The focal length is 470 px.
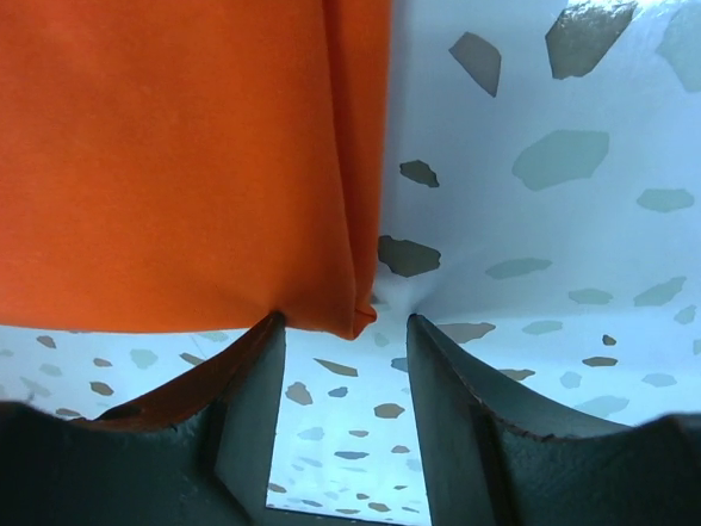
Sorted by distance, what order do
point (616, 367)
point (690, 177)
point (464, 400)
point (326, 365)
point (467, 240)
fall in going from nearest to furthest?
point (464, 400) < point (690, 177) < point (467, 240) < point (616, 367) < point (326, 365)

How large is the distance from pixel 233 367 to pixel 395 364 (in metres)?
0.088

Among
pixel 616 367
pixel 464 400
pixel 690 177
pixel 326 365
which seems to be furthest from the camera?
pixel 326 365

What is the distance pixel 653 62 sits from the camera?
8.5 cm

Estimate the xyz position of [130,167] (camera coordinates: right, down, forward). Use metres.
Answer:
(-0.052, -0.022, 0.109)

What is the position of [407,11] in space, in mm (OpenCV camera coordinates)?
(10, -45, 85)

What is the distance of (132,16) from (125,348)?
5.93 inches

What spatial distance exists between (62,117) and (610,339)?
0.160 meters

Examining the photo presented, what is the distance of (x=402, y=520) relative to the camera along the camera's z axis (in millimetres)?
325

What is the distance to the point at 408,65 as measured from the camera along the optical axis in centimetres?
9.2

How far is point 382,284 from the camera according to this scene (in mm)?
142

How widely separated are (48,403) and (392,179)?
0.841ft

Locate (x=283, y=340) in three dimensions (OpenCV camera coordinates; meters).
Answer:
(-0.020, 0.023, 0.141)

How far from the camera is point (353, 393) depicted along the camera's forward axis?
19.5cm

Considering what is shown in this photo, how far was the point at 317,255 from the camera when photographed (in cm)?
12.2

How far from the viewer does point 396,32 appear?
8.8 cm

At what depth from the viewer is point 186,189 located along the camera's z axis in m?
0.112

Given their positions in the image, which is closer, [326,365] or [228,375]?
[228,375]

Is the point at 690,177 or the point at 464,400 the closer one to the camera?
the point at 464,400

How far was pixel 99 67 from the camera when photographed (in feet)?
0.305

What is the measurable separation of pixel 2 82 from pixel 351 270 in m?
0.087

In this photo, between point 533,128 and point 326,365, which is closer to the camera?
point 533,128
